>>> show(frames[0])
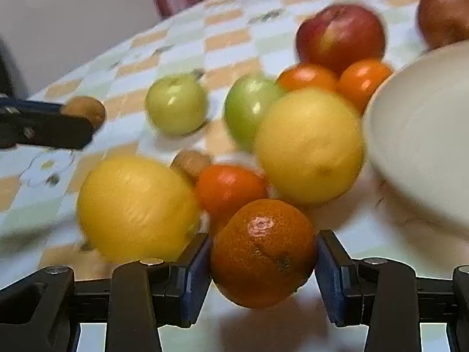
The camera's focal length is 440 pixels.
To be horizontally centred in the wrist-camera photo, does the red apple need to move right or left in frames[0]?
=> left
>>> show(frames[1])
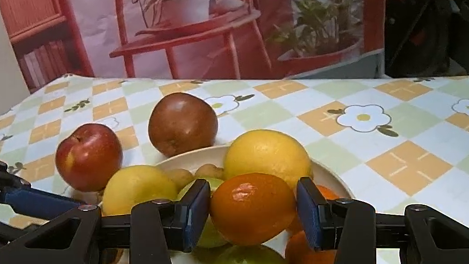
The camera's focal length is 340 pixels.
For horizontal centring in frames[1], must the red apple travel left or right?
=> right
